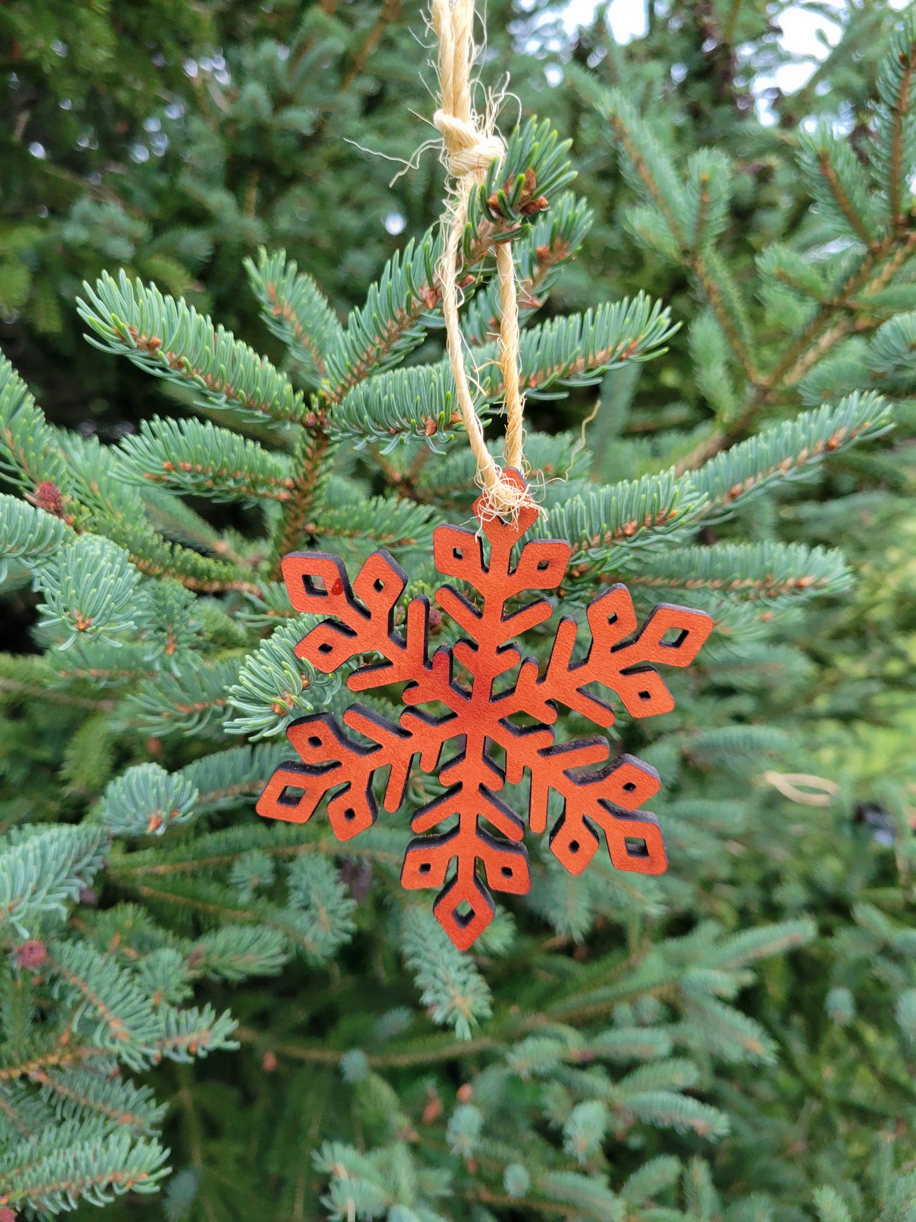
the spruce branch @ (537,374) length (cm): 6.7
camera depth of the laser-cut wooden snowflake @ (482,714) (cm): 19.1
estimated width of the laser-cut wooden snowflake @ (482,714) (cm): 8.6
